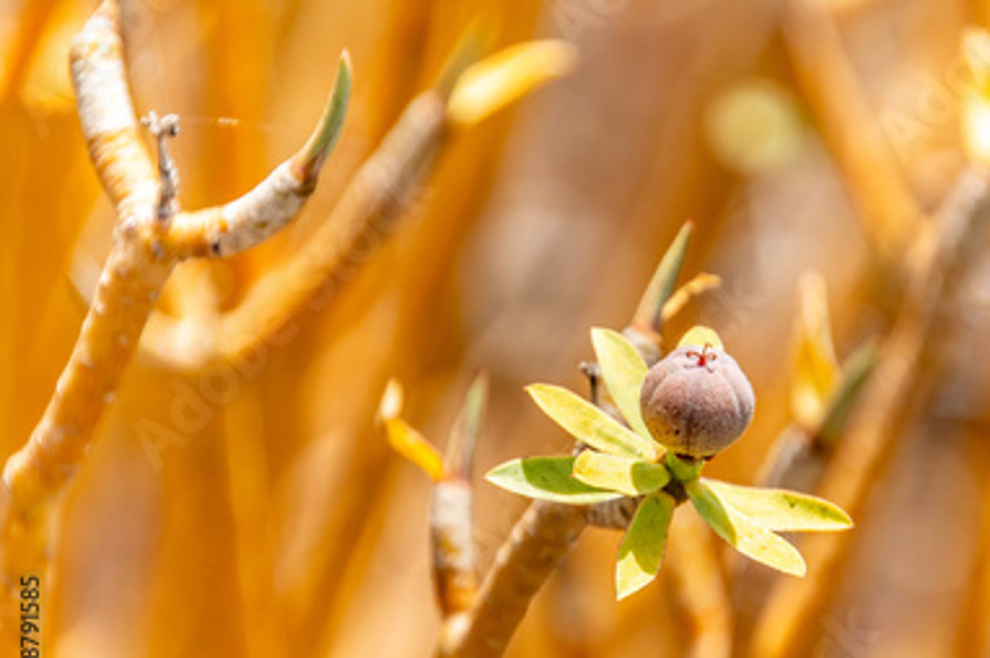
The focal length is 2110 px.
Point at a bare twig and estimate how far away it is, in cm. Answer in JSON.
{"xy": [457, 514], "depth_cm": 19.7}
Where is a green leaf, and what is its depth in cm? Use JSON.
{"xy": [781, 509], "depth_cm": 17.1}
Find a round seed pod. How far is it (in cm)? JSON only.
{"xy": [698, 400], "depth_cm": 15.9}
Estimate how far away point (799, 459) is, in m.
0.242
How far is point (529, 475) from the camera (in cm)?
16.4
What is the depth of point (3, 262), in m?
0.260
